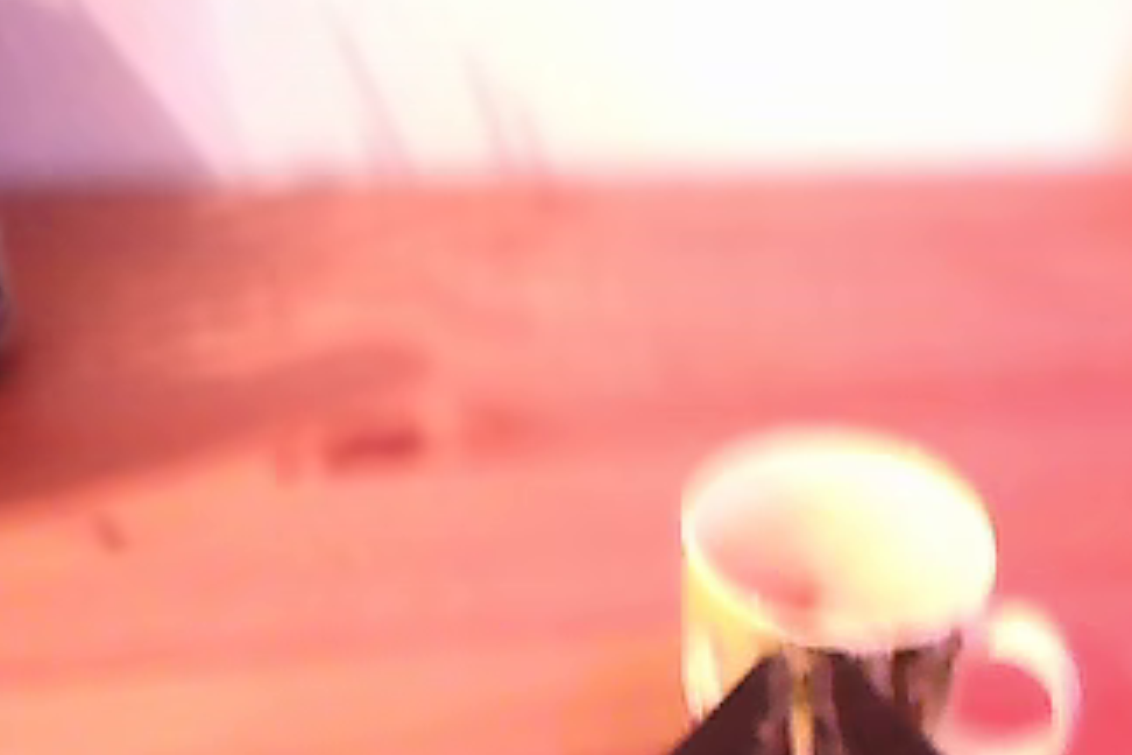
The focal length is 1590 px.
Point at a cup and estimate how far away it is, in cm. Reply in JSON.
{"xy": [836, 543], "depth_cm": 45.5}
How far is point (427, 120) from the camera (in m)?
0.73
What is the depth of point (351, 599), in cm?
48.5
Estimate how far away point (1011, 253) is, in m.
0.71
